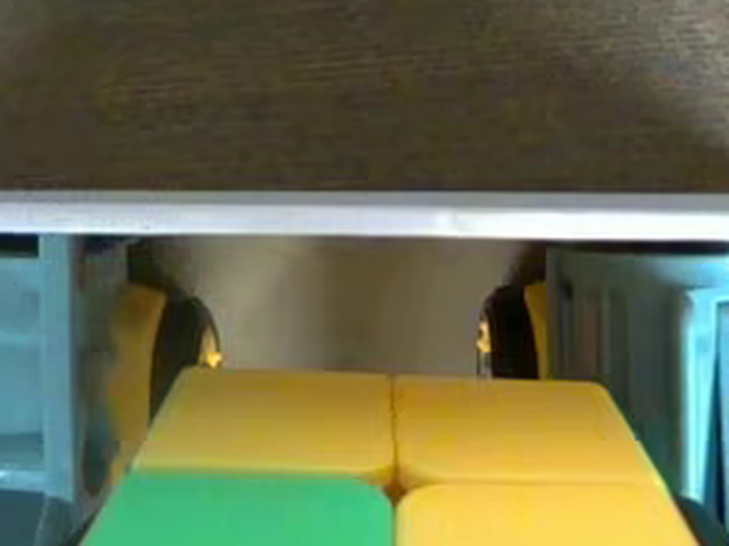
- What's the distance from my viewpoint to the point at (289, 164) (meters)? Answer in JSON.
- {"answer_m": 0.183}
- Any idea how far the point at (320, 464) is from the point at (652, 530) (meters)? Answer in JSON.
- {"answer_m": 0.030}
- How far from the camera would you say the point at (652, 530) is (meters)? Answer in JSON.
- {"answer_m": 0.079}
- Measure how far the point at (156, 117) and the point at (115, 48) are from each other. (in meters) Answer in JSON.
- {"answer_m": 0.016}
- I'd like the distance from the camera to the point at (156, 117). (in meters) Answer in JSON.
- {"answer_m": 0.182}
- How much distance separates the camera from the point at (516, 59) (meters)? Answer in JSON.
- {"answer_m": 0.181}
